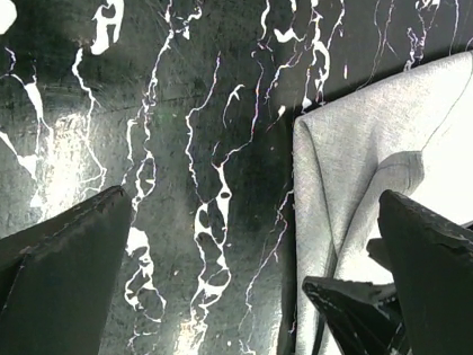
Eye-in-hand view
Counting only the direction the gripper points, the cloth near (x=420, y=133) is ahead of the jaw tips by 16.7 centimetres.
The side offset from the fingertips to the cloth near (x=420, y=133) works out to 13.7 centimetres right.
